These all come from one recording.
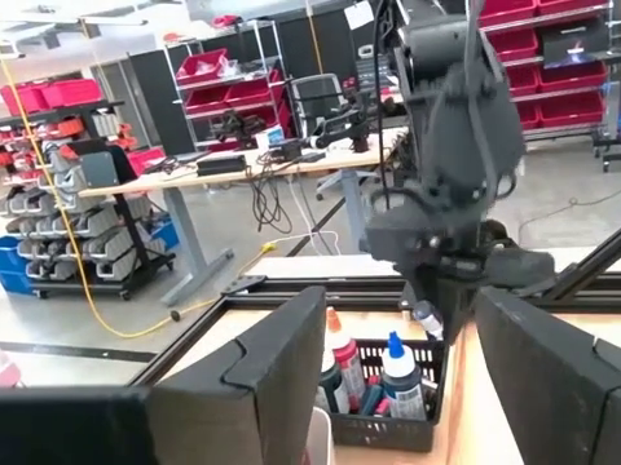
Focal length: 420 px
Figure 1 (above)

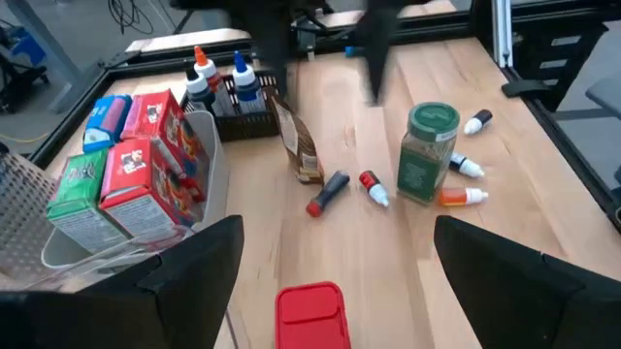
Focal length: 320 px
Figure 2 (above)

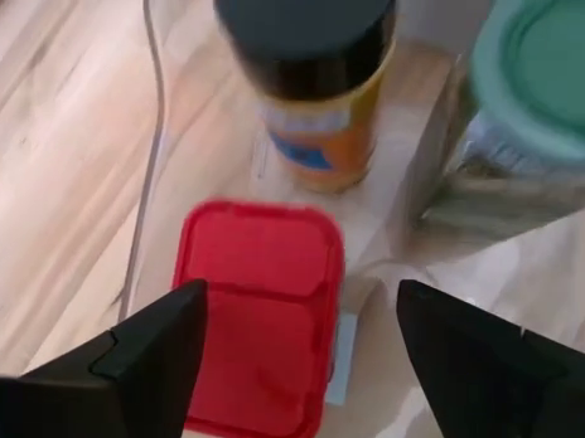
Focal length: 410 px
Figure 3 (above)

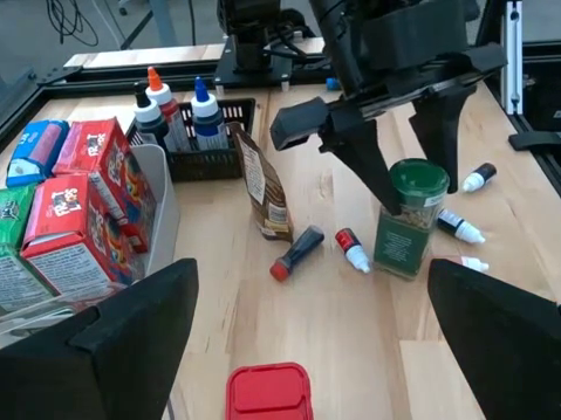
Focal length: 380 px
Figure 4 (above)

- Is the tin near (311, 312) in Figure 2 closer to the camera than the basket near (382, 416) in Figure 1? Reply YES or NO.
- YES
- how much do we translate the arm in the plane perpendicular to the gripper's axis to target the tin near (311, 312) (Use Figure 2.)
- left by 1 centimeter, down by 10 centimeters
